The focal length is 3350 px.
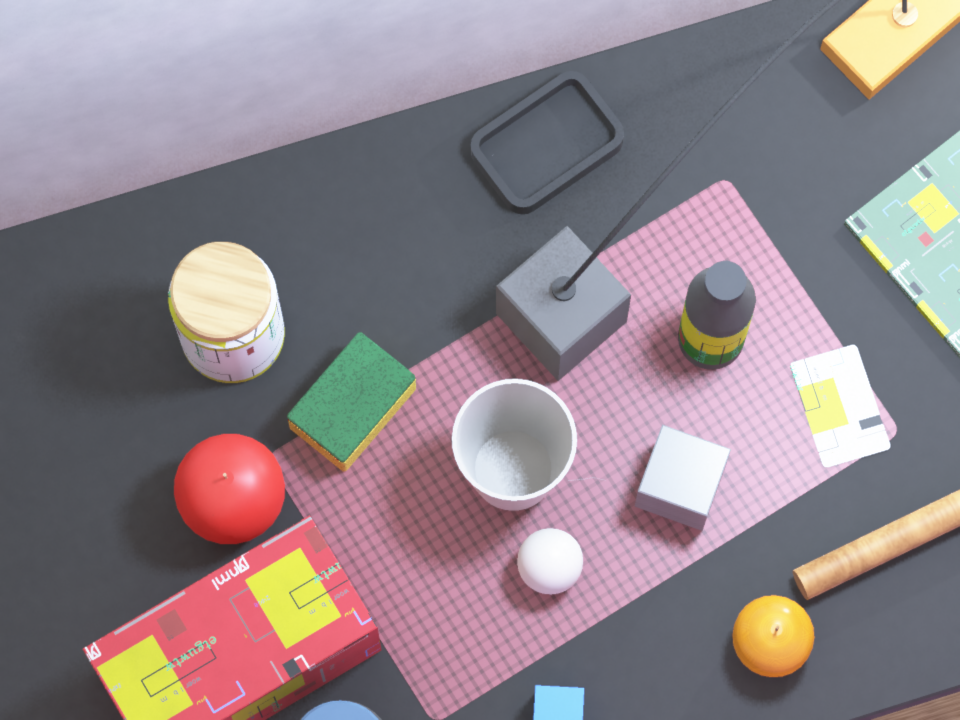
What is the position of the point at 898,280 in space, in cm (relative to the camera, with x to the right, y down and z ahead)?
(32.3, -6.1, 258.4)

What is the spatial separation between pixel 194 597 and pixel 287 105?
654 millimetres

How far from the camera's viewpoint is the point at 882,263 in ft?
8.488

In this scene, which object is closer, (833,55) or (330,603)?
(330,603)

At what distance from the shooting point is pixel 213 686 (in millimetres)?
2413

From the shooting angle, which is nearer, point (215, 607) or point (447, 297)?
point (215, 607)

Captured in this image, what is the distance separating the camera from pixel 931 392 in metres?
2.571

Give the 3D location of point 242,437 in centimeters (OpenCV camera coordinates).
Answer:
(-17.8, 5.8, 250.4)

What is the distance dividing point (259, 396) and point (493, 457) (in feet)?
0.611

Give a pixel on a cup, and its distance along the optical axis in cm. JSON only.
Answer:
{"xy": [514, 442], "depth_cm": 255.6}

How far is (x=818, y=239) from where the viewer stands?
102.44 inches

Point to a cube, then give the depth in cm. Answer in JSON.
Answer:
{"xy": [682, 477], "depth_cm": 249.7}

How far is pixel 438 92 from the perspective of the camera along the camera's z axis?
304.0 centimetres

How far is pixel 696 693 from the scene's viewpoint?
2.512 metres

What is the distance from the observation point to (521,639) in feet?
8.273

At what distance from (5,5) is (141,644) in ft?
1.652

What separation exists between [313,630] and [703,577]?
1.023 feet

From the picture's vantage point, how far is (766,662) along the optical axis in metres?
2.471
